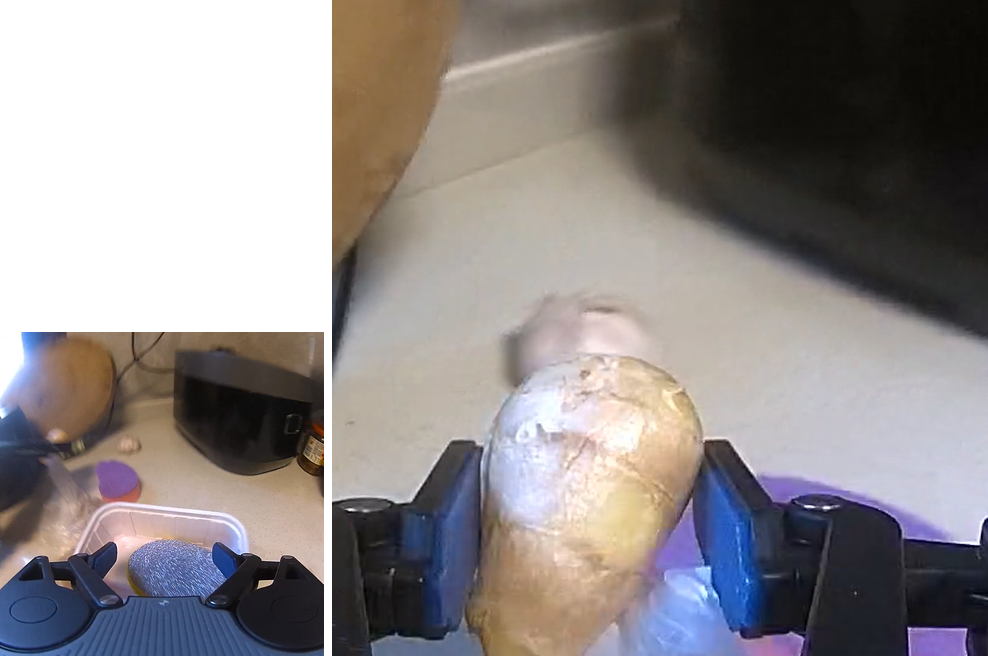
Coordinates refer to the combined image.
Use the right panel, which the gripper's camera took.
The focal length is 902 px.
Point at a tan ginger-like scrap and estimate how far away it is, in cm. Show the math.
Pixel: (580, 512)
Endpoints: (483, 482), (653, 567)
Span in the image = √((653 − 483)² + (567 − 482)²) = 190 px
Actual span ≈ 2.8 cm
Distance from the camera = focal length × actual span ÷ span in the image = 902 × 2.8 ÷ 190 = 13.3 cm
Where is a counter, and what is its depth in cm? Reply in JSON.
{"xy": [821, 390], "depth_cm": 34.5}
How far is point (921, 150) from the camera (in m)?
0.36
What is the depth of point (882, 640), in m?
0.07
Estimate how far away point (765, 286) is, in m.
0.42
